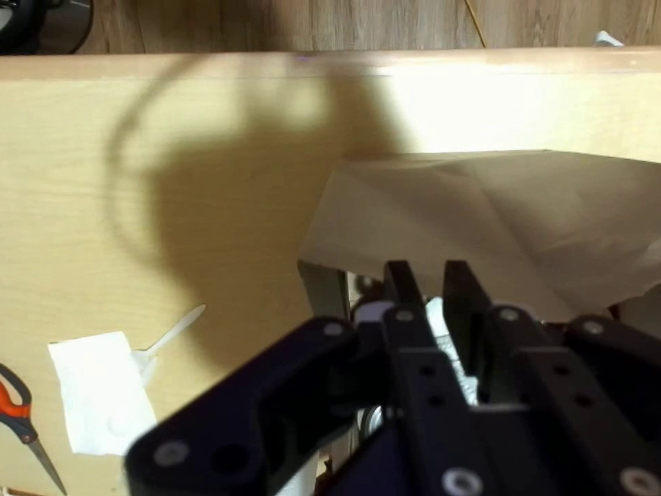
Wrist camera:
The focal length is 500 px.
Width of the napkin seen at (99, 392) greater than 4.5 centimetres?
Yes.
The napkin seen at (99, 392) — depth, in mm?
654 millimetres.
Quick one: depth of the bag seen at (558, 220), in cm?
27.3 centimetres.
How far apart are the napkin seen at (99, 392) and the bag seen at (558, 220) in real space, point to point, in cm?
60.8 centimetres.
